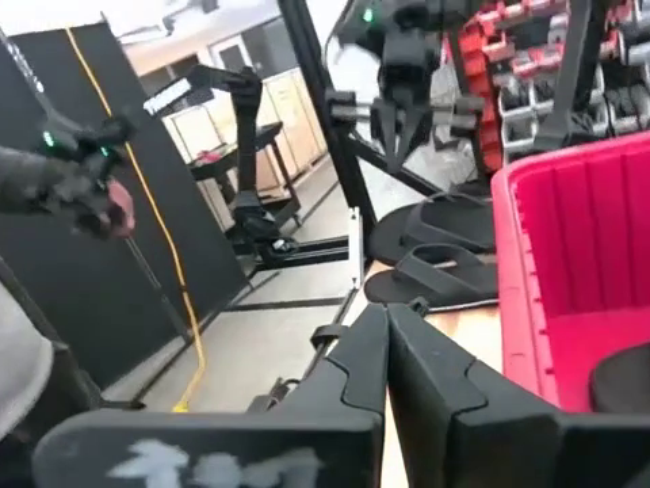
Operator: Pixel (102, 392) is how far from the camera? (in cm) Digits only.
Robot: 248.1
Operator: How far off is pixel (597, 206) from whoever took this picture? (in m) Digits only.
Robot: 0.453
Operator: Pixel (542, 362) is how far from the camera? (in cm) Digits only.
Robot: 22.7
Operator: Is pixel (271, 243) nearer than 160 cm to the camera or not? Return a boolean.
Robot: true
